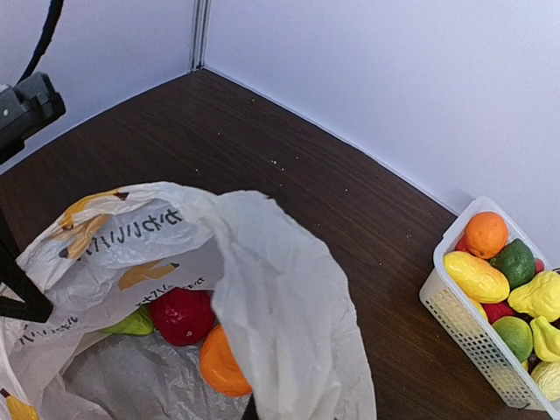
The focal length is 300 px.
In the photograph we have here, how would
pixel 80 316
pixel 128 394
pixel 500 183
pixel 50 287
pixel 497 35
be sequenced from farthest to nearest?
pixel 500 183, pixel 497 35, pixel 128 394, pixel 80 316, pixel 50 287

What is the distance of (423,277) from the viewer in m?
0.446

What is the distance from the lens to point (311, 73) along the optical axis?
609mm

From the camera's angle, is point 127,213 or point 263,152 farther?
point 263,152

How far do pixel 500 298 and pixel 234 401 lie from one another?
36.4 cm

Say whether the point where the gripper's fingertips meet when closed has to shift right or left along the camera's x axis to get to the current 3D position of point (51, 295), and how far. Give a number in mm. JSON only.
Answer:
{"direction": "left", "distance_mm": 140}

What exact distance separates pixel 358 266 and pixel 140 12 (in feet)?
2.200

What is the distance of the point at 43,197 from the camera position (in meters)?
0.367

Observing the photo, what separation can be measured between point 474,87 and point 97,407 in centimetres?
74.1

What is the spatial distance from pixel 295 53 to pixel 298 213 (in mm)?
376

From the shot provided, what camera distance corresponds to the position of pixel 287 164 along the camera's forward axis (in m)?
0.540

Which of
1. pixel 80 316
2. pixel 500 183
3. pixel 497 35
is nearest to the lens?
pixel 80 316

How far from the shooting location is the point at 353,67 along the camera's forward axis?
1.815 feet

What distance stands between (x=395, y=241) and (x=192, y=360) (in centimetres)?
36.8

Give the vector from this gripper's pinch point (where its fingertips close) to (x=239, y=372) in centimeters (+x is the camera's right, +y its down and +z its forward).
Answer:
(-4.6, 10.6, 16.6)

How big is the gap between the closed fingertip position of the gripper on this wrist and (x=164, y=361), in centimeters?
26.4

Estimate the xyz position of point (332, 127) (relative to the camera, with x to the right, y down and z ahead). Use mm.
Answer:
(110, -187, 664)

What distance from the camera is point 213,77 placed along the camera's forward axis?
69.4 cm

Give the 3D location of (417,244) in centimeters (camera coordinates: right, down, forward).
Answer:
(23.7, 6.4, 49.0)

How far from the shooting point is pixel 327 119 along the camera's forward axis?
65.6cm

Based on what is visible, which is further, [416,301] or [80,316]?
[416,301]

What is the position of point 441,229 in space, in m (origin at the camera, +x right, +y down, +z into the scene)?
(0.310, 0.042, 0.531)

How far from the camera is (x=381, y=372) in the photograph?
333 millimetres

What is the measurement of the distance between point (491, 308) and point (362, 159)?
1.268 feet

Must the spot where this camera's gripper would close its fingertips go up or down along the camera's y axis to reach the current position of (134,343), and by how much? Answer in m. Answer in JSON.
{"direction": "down", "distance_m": 0.101}

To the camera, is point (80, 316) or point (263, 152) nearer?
point (80, 316)

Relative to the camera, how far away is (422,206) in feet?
1.835
